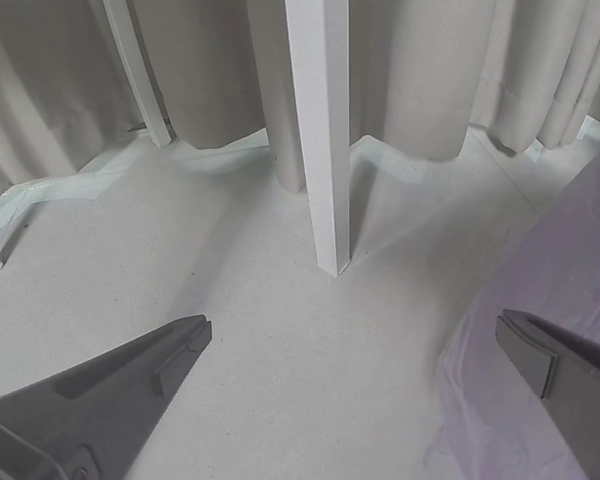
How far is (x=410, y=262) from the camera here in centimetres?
33.4

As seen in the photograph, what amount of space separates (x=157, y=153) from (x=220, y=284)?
0.287 m

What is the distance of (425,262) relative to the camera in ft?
1.088

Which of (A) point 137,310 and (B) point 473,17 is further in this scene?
(A) point 137,310

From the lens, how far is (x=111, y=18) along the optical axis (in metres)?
0.319

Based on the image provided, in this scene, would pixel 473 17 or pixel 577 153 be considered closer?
pixel 473 17

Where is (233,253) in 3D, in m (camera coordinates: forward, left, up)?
(0.370, 0.077, -0.017)

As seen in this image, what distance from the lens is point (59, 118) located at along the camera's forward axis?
382 mm

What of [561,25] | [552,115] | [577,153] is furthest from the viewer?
[577,153]

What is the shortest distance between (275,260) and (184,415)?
181mm

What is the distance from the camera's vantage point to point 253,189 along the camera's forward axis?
425 mm

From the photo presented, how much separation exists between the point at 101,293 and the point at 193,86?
0.923 ft

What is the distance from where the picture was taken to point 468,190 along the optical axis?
391 mm

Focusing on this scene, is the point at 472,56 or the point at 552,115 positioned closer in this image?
the point at 472,56

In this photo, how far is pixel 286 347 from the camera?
0.300m

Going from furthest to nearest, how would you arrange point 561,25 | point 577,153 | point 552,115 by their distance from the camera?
point 577,153 → point 552,115 → point 561,25

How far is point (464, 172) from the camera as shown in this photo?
412 millimetres

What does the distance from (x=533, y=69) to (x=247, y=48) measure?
37.0cm

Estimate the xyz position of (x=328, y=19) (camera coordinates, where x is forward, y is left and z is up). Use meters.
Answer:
(0.132, -0.012, 0.110)

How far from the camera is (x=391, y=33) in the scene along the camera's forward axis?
0.968 ft

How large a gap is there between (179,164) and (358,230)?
299mm

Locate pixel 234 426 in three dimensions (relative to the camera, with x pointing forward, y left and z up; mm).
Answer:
(266, 60, -165)

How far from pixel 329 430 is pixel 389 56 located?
1.290 feet
